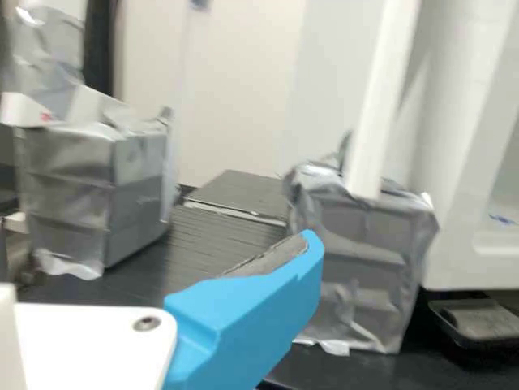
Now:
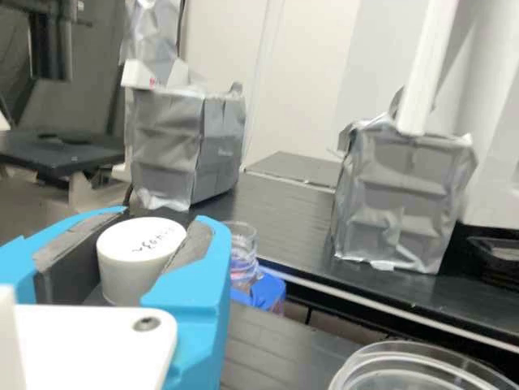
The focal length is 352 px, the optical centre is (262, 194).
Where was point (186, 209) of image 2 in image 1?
[99, 275]
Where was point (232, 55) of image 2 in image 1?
[176, 60]
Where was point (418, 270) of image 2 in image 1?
[376, 351]
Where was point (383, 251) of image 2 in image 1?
[336, 329]
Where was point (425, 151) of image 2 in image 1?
[380, 215]
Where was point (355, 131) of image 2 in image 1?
[299, 187]
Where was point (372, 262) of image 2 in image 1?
[324, 342]
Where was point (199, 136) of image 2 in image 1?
[110, 187]
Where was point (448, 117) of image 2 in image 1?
[404, 160]
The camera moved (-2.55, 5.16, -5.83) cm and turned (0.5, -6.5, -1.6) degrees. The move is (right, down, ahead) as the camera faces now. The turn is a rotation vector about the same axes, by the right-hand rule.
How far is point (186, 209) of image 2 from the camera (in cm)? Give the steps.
Same point in image 1: (99, 275)
Lens distortion: small
With the camera's turn undone = (99, 275) rotated by (-0.5, 6.5, 1.6) degrees = (143, 271)
Shift in y = 271 - 209 = 62 px
Pixels from centre = 271 - 194 = 77 px
Depth = (focal length * move down - pixels from centre * move ahead) / shift = (352 * 5.16 - 77 * (-5.83)) / 62 = (1816.32 - (-448.91)) / 62 = 2265.23 / 62 = 36.5 cm
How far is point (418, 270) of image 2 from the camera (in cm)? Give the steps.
Same point in image 1: (376, 351)
Lens distortion: small
With the camera's turn undone = (376, 351) rotated by (-0.5, 6.5, 1.6) degrees = (418, 366)
Shift in y = 366 - 270 = 96 px
Pixels from centre = 366 - 194 = 172 px
Depth = (focal length * move down - pixels from centre * move ahead) / shift = (352 * 5.16 - 172 * (-5.83)) / 96 = (1816.32 - (-1002.76)) / 96 = 2819.08 / 96 = 29.4 cm
